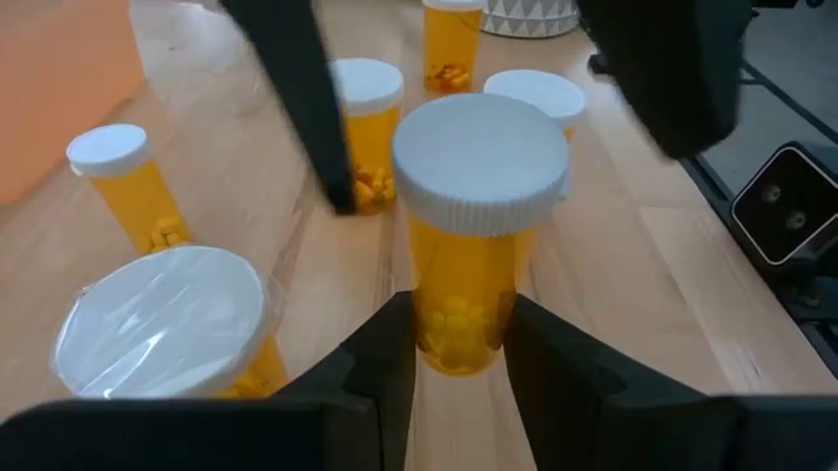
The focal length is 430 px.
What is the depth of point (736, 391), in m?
0.157
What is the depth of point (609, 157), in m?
0.267
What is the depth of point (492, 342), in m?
0.095
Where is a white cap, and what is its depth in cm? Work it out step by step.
Location: (478, 144)
Edge pixels: (394, 165), (566, 165)
Span in pixels = 566 - 394 = 172 px
Real span ≈ 2.3 cm
Distance = focal length × real span / span in pixels = 430 × 2.3 / 172 = 5.7 cm
